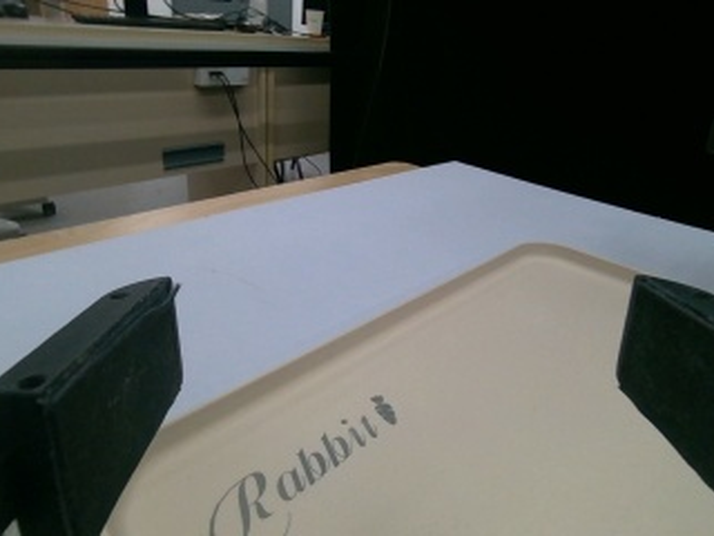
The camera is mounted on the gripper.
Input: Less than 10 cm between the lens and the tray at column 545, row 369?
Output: No
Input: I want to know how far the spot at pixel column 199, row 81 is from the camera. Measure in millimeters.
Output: That's 1357 mm.
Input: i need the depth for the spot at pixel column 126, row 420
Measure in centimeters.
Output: It's roughly 7.4 cm from the lens.
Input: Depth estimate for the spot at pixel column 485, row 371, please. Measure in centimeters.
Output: The camera is 26.6 cm from the spot at pixel column 485, row 371.
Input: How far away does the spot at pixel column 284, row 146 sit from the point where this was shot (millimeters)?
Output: I'd estimate 1649 mm.
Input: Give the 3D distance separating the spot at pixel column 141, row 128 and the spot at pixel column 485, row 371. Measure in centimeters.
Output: I'd say 131.2 cm.
